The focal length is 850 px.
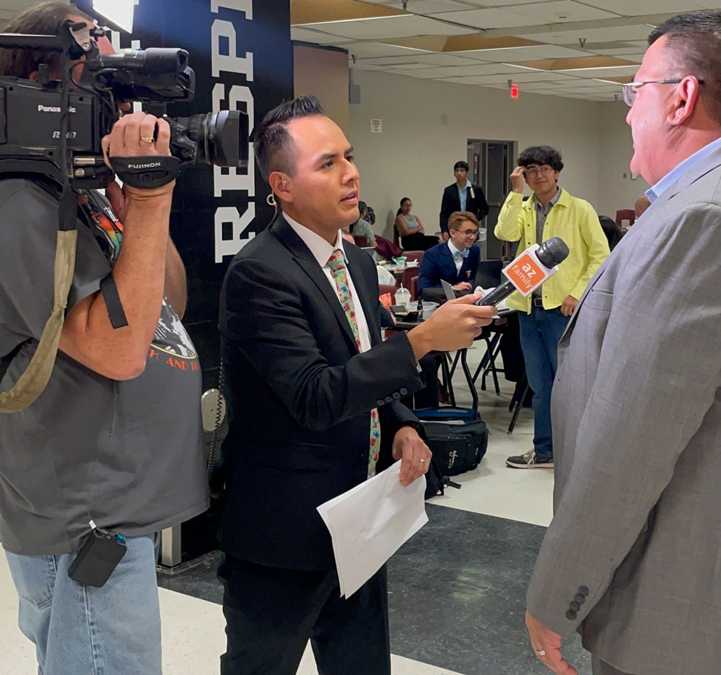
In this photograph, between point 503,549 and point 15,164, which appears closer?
point 15,164

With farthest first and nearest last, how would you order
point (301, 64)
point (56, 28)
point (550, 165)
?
point (301, 64) > point (550, 165) > point (56, 28)

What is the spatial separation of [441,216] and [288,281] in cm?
1097

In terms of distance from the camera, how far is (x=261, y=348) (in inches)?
59.3

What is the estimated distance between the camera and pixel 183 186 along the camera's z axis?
2.87 m

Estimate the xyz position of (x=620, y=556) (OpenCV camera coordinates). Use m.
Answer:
(0.33, 0.28, 1.08)

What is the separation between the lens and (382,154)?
41.9 ft

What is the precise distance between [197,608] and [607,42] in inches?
357

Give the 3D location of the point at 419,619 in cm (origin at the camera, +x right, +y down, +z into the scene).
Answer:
(19, 91, 276)

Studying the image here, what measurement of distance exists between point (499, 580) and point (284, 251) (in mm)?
1907

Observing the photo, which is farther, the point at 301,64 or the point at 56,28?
the point at 301,64

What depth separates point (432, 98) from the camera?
13.7m

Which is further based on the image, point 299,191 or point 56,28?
point 299,191

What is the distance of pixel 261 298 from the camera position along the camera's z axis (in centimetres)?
152

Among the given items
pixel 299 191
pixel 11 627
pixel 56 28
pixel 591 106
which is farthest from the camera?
pixel 591 106

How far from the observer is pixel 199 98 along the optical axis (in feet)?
9.33

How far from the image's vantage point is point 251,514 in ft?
5.12

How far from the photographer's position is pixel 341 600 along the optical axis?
167 cm

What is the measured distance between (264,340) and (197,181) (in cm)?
156

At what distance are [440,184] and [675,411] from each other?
43.4 ft

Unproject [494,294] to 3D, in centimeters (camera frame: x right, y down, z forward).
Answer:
(23, -7, 147)

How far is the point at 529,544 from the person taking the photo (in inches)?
134

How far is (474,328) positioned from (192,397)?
0.50 m
